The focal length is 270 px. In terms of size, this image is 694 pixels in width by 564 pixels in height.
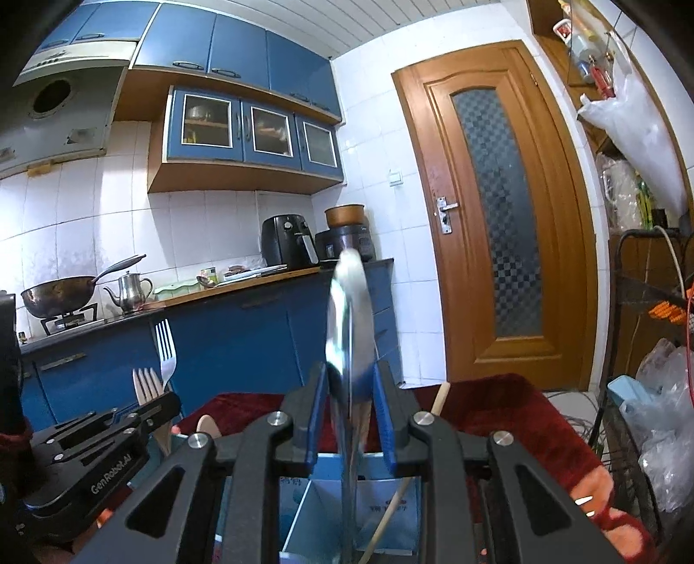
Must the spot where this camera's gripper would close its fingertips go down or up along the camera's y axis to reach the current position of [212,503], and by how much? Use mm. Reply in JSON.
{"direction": "down", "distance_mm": 22}

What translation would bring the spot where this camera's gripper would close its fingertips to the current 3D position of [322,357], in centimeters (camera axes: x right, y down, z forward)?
(-10.3, 19.1, 92.0)

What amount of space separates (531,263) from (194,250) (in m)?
1.59

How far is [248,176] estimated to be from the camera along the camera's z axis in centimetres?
112.5

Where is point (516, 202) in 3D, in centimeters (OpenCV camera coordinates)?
(78.1, -45.7, 99.0)

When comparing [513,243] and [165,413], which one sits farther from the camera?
[513,243]

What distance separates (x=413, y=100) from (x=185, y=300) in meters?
1.40

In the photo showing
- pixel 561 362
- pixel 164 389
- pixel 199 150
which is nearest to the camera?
pixel 164 389

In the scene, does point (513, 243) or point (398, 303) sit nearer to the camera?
point (513, 243)

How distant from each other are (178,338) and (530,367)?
1.47 meters

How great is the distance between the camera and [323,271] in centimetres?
103.9

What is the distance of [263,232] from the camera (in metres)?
1.23

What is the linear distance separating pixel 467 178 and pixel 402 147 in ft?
1.43

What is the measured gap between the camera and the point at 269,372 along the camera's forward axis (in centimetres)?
84.2

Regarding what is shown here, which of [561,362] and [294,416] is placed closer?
[294,416]

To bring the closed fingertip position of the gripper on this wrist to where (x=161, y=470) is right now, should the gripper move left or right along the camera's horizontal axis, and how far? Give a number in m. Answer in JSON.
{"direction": "left", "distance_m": 0.053}

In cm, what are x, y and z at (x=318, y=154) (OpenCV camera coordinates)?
(-17.1, -84.1, 135.8)

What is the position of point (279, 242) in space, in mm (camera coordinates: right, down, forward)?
(-305, -264, 1149)

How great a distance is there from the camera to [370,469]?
0.12m

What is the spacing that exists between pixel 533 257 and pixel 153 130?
188.1cm

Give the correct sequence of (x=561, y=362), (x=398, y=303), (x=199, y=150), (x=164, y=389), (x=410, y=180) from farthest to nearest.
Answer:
(x=398, y=303)
(x=410, y=180)
(x=561, y=362)
(x=199, y=150)
(x=164, y=389)

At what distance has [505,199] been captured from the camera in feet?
3.33

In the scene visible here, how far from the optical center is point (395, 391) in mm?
97

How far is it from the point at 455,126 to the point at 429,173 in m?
0.30

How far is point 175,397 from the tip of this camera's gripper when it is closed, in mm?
134

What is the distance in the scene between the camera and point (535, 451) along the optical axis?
192mm

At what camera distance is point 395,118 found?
1.25m
